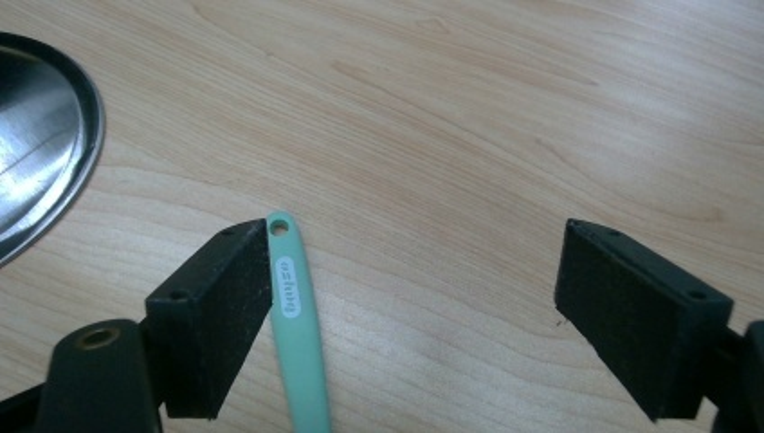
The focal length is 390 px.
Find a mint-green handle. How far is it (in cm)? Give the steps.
Position in the image: (298, 325)
Edge pixels: (273, 326), (318, 319)
Span in pixels = √((318 − 273)² + (326 − 319)²) = 46 px
True span ≈ 1.7 cm
Depth = focal length × true span / span in pixels = 390 × 1.7 / 46 = 14.4 cm
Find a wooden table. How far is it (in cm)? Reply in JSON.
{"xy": [469, 116], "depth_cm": 20.9}
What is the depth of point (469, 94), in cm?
21.5
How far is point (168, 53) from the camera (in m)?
0.208
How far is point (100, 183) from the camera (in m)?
0.172
